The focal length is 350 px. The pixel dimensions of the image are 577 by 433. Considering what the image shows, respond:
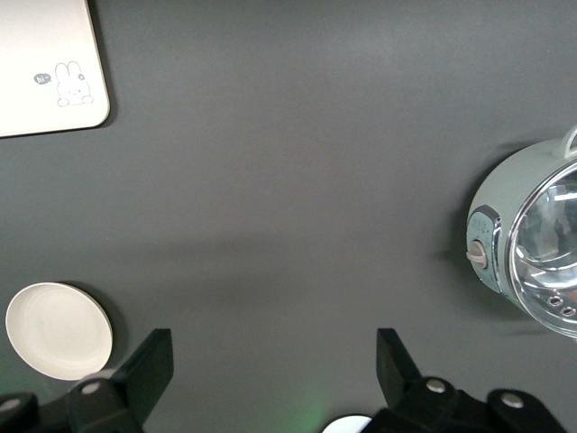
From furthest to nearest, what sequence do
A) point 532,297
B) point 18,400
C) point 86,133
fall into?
point 86,133
point 532,297
point 18,400

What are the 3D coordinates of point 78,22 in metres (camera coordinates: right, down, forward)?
(-0.315, -0.291, 0.513)

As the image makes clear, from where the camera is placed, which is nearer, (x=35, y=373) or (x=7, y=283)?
(x=7, y=283)

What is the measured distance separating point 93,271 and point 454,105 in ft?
2.15

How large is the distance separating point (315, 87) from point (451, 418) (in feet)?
1.59

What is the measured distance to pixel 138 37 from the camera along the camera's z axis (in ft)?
1.68

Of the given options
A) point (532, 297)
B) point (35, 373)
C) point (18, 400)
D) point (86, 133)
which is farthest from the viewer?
point (35, 373)

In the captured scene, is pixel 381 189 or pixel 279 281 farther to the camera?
pixel 279 281

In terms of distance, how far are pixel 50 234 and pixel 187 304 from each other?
0.883 ft

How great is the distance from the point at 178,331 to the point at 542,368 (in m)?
0.65

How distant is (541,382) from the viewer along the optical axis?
607 millimetres

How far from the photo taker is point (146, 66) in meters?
0.52

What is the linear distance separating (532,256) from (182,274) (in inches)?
22.04

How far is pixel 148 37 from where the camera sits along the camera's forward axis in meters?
0.51

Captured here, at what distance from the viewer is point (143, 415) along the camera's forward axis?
0.12m

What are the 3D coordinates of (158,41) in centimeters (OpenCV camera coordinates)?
(-19.6, -26.2, 51.2)

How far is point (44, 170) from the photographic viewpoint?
0.58 m

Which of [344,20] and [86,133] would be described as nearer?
[344,20]

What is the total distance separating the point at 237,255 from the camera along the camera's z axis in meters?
0.59

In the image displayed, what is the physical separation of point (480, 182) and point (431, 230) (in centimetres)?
10.1

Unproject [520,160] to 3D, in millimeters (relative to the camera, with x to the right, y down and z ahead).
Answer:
(307, -77, 462)

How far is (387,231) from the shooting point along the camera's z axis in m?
0.56

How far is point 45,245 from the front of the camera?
614mm
